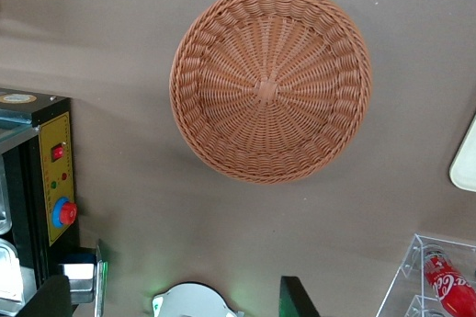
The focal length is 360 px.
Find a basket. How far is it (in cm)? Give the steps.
Pixel: (270, 79)
Edge pixels: (170, 83), (370, 83)
Size in the image = 370 - 170 = 200 px
Actual size ~ 29.0 cm
Depth = focal length * actual size / size in the image = 360 * 29.0 / 200 = 52.2 cm
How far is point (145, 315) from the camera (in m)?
0.826
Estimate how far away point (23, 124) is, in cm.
53.1
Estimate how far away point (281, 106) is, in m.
0.575
